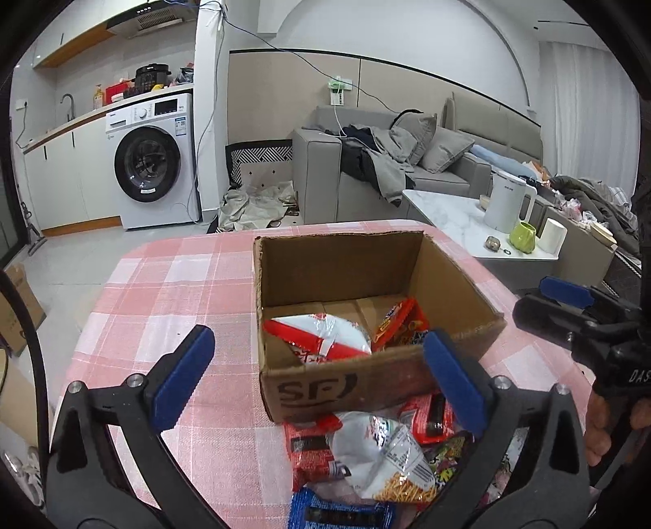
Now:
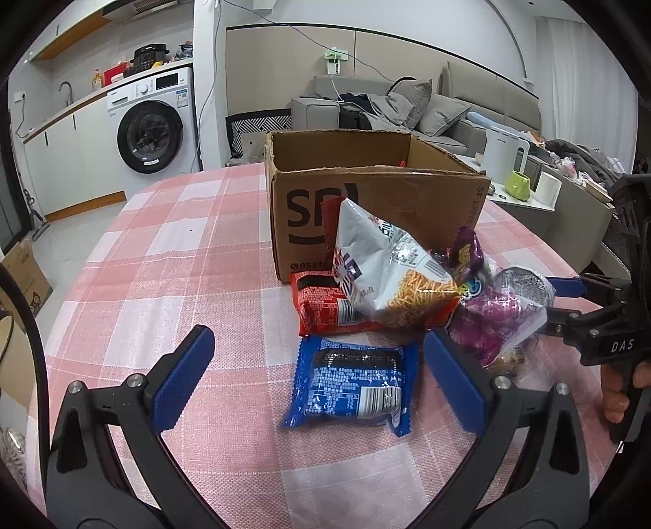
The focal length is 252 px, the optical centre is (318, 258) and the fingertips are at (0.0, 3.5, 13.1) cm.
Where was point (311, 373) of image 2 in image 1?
[303, 523]
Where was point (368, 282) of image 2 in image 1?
[357, 480]
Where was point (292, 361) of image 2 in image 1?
[286, 502]
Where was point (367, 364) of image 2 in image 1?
[351, 522]
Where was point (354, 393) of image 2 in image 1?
out of view
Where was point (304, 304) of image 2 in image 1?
[297, 469]
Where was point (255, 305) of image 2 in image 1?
[249, 445]
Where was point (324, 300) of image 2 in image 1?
[316, 466]
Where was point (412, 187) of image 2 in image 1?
[419, 363]
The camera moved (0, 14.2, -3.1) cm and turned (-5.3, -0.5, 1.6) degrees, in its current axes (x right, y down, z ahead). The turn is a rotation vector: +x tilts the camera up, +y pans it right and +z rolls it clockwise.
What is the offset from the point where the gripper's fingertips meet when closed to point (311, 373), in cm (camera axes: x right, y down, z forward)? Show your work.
Match in image 1: (303, 523)
Lens distortion: too large to triangulate
Estimated depth ≈ 18.4 cm
Right of the camera ≈ -0.6 cm
Down from the camera ≈ 9.1 cm
From the fingertips = (right, down, depth) - fingertips = (-0.6, 9.1, 18.4) - (0.0, 3.5, 13.1) = (-0.6, 5.6, 5.3) cm
Between the fingers? no
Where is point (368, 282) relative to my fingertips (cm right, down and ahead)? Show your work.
Match in image 1: (357, 480)
Lens distortion: too large to triangulate
Estimated depth ≈ 18.2 cm
Right of the camera = (x - centre x) · depth / focal length = (368 - 318) · 18.2 / 252 = 3.6 cm
Down from the camera = (y - centre y) · depth / focal length = (282 - 258) · 18.2 / 252 = 1.7 cm
From the fingertips = (right, down, depth) - fingertips = (3.6, 1.7, 18.2) - (0.0, 3.5, 13.1) = (3.6, -1.8, 5.1) cm
Between the fingers? no
